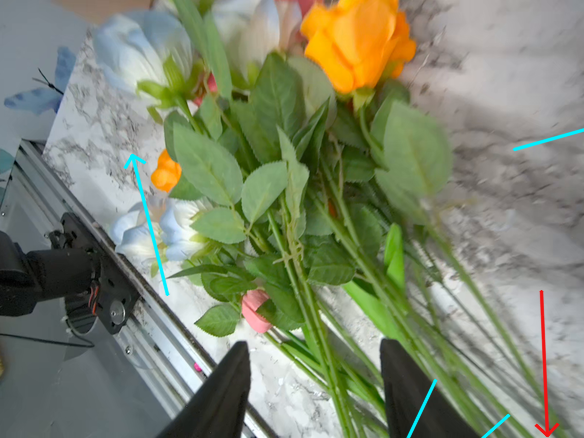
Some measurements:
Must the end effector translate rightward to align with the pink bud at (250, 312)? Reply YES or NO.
NO
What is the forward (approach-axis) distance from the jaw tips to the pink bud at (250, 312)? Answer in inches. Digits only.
4.4
